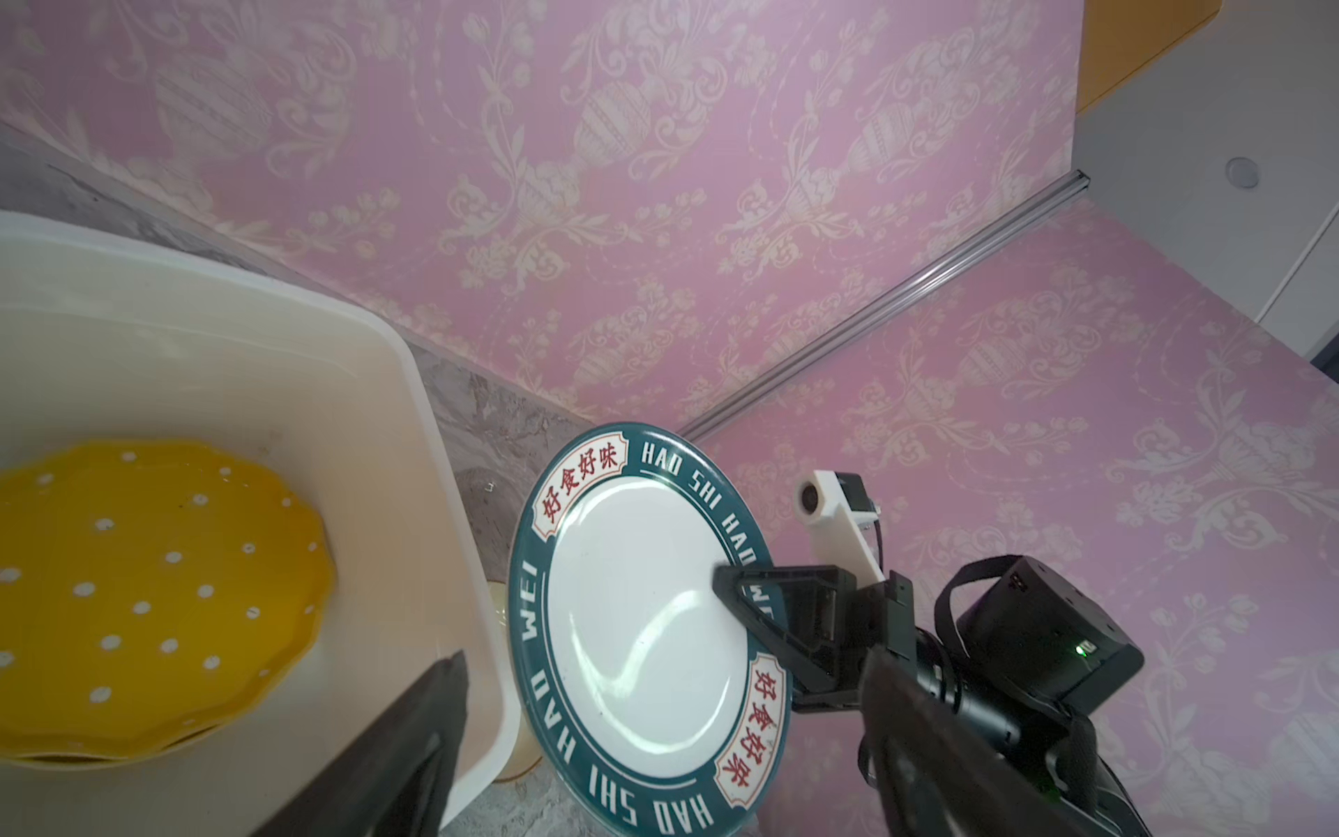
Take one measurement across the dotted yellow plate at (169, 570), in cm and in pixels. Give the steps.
True size: about 19.1 cm
Edges: (167, 441), (167, 749)
Apparent size = 749 - 441 = 308 px
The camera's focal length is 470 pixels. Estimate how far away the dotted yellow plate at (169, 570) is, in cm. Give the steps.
Distance from the camera = focal length * true size / apparent size = 470 * 19.1 / 308 = 29.1 cm
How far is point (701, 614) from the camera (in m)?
0.263
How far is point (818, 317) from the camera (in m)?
0.943
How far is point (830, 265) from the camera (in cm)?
84.4
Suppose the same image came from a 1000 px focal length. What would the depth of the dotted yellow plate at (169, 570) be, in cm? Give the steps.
Distance from the camera = focal length * true size / apparent size = 1000 * 19.1 / 308 = 62.0 cm
